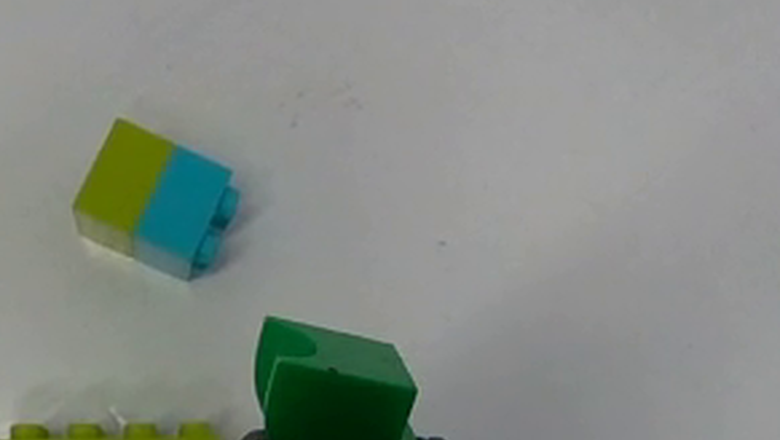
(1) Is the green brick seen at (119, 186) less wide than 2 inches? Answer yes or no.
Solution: Yes.
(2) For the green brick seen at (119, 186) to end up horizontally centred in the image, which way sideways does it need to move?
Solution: Right.
